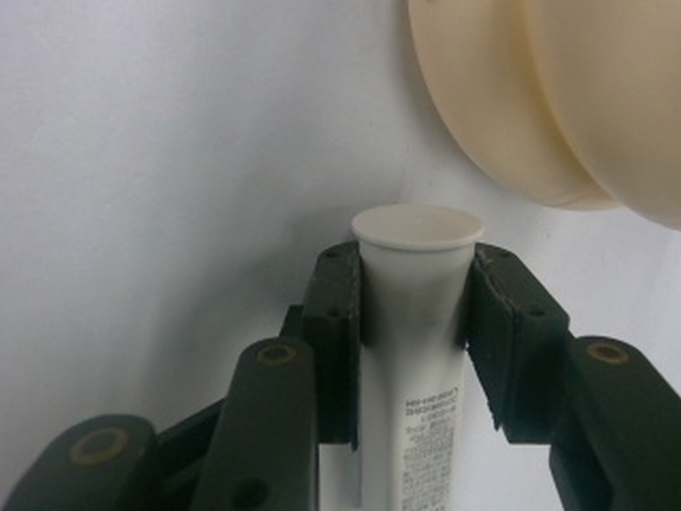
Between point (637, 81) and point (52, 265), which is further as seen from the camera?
point (52, 265)

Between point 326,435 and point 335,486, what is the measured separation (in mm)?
53

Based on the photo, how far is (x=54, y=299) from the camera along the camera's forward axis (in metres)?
0.090

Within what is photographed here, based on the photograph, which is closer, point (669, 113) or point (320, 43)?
point (669, 113)

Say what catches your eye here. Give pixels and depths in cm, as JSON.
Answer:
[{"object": "white tube", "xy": [413, 352], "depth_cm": 8.4}]

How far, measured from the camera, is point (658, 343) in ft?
0.574

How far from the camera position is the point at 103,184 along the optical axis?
0.089 metres

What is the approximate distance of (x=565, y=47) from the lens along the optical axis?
63 millimetres

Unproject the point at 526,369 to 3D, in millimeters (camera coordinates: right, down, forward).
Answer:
(30, 18, 72)

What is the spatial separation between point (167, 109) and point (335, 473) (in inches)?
3.58

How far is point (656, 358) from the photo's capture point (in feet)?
0.581

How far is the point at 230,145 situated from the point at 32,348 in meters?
0.054

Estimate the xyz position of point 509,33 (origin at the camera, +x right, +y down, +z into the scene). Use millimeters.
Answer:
(28, -37, 74)

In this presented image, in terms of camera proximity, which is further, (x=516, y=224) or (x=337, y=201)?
(x=516, y=224)

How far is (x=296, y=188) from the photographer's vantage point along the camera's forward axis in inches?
4.04

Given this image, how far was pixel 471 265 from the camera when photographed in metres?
0.087

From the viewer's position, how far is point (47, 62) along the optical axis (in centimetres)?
8.1

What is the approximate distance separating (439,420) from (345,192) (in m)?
0.053
